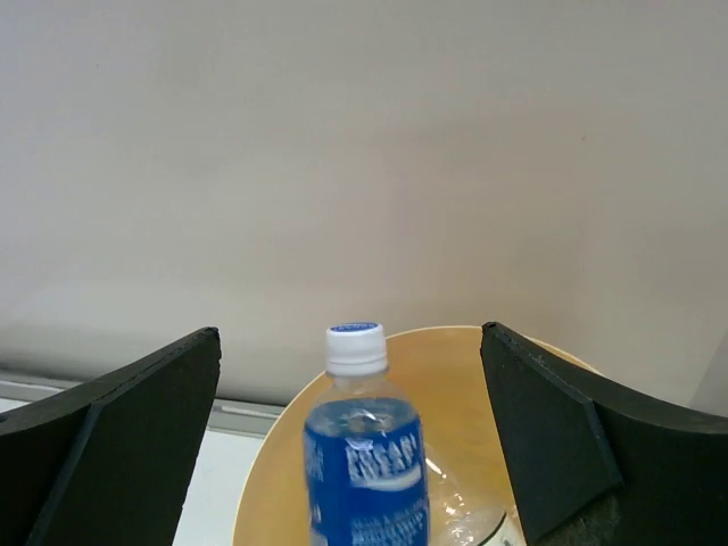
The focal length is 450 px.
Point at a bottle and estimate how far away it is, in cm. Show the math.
Pixel: (362, 429)
Opposite edges: (304, 439), (421, 432)
Size in pixels = √((421 − 304)² + (439 − 432)²) = 117 px
True size ≈ 5.6 cm
Distance = focal length × true size / size in pixels = 450 × 5.6 / 117 = 21.5 cm
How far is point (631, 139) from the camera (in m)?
0.257
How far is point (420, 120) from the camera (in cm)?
28.0
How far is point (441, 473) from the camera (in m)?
0.355
